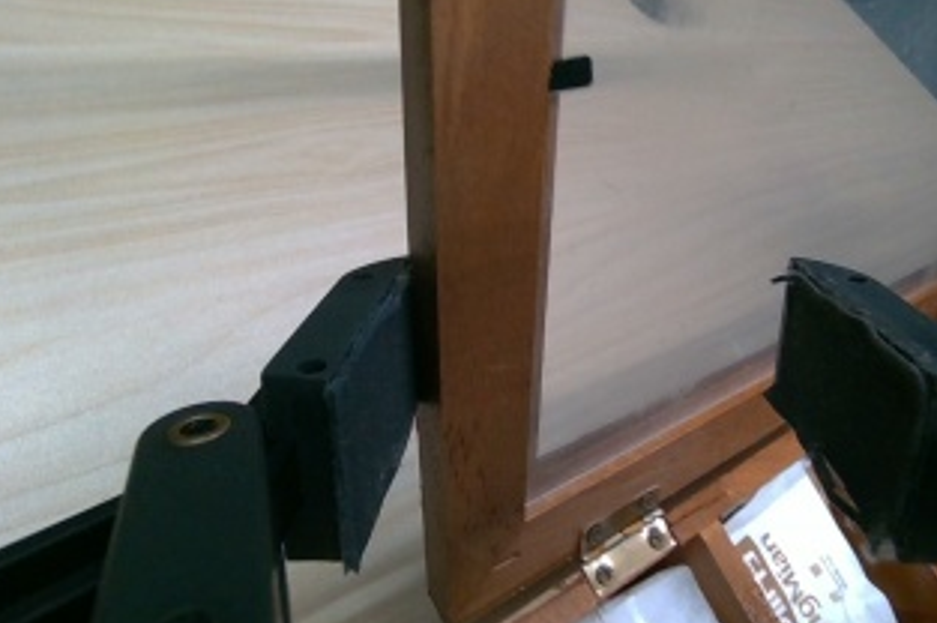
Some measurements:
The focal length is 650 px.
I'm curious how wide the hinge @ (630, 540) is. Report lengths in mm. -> about 13 mm
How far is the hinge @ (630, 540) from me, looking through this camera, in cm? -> about 14 cm
